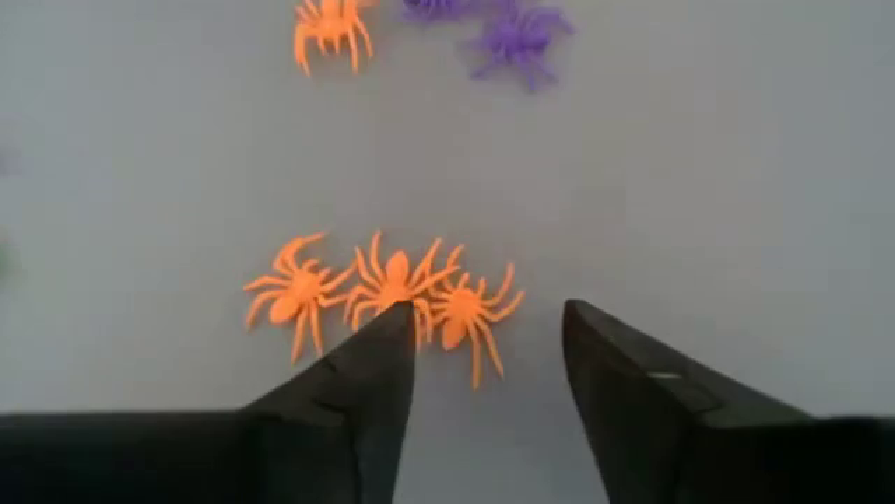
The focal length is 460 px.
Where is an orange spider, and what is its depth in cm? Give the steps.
Pixel: (330, 23)
Edges: (294, 37), (369, 37)
Span in pixels = 369 - 294 = 75 px
Real span ≈ 2.4 cm
Distance from the camera = focal length · real span / span in pixels = 460 · 2.4 / 75 = 14.7 cm
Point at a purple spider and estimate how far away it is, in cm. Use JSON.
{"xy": [518, 35], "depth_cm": 13.5}
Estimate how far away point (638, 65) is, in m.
0.130
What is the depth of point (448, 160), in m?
0.130
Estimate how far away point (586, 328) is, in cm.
9.0
